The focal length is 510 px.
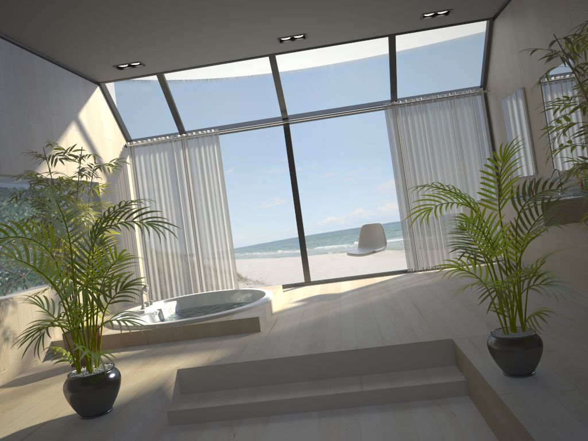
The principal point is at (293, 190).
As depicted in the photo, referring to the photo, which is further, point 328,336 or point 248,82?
point 248,82

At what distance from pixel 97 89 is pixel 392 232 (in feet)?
39.4

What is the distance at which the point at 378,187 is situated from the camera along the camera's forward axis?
53.9ft

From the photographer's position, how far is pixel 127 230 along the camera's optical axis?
20.4 feet

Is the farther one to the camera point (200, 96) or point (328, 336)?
point (200, 96)

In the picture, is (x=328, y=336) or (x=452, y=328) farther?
(x=328, y=336)

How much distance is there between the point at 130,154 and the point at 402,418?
4.88m

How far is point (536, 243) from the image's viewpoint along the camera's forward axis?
16.1 ft

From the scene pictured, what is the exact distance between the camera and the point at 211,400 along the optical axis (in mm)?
3241

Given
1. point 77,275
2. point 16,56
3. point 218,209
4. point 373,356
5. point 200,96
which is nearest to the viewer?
point 77,275

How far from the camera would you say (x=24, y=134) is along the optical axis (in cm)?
441

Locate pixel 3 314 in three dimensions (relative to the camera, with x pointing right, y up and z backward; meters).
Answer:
(-2.19, -0.93, -3.82)

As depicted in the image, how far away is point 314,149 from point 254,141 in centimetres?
199

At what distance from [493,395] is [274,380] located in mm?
1474

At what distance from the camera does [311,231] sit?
54.5ft

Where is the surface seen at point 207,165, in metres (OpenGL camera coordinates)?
(-1.09, 0.31, -6.39)

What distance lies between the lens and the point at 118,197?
19.9ft

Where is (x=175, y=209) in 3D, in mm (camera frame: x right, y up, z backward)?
(-1495, -243, -6409)

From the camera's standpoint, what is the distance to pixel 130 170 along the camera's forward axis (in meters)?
6.54

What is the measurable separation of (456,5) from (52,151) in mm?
4173

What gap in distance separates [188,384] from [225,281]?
295 cm

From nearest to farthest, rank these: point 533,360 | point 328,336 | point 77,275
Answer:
point 533,360, point 77,275, point 328,336

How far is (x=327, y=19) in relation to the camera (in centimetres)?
495
